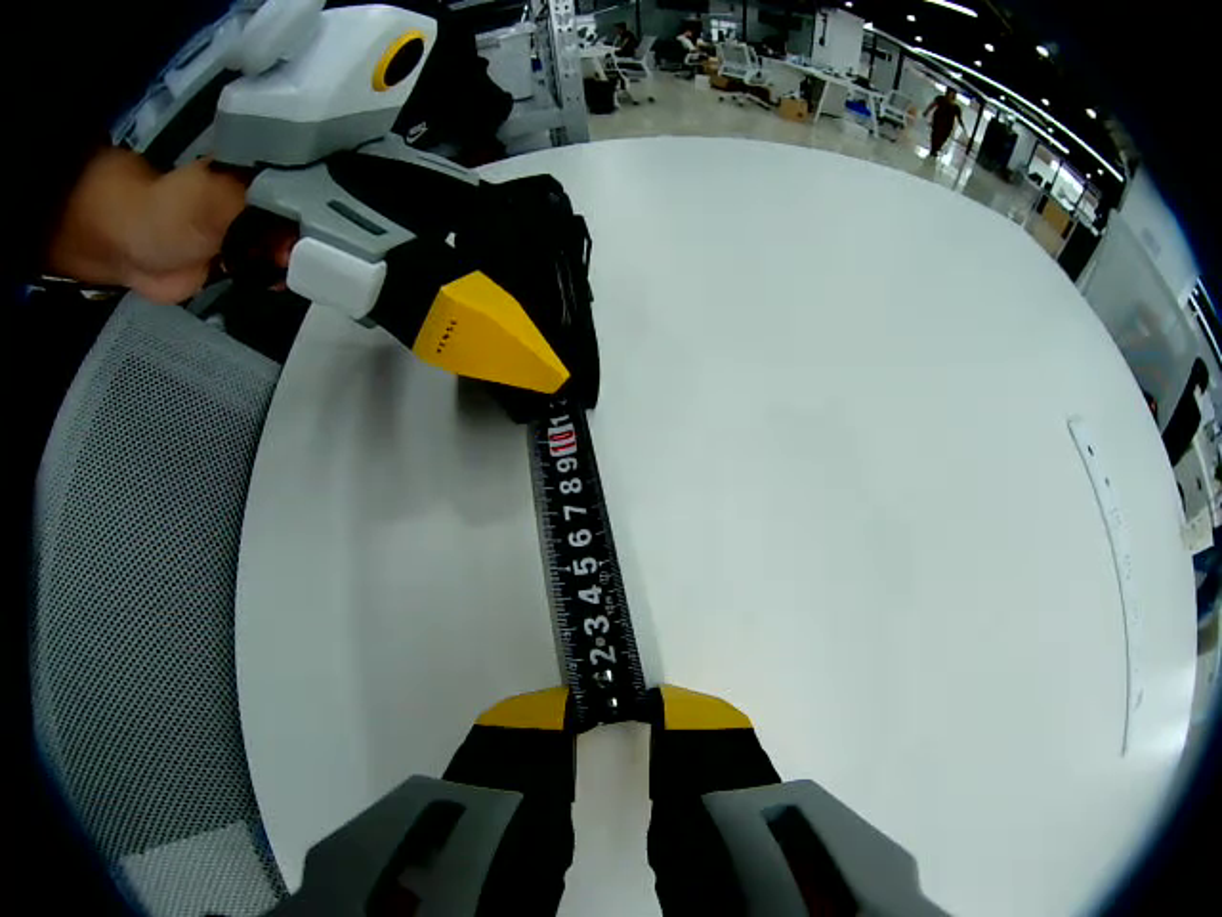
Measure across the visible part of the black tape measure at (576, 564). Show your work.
Physical size: about 2.0 cm
Edge pixels: (547, 570), (614, 557)
Size in the image = sqrt((614 - 547)^2 + (570 - 557)^2) = 68 px
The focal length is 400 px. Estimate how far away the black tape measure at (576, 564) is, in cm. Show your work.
Distance from the camera = focal length * physical size / size in the image = 400 * 2.0 / 68 = 11.8 cm
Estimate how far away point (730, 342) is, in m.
0.180
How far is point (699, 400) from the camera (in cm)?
16.9
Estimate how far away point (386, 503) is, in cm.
16.0
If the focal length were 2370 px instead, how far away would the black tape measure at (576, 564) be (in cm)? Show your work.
Distance from the camera = focal length * physical size / size in the image = 2370 * 2.0 / 68 = 69.7 cm
